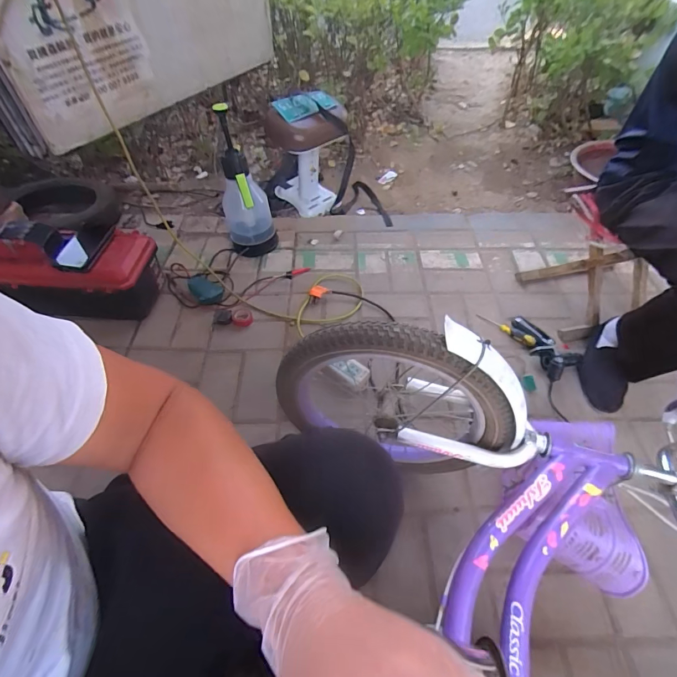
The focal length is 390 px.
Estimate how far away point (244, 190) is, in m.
1.034
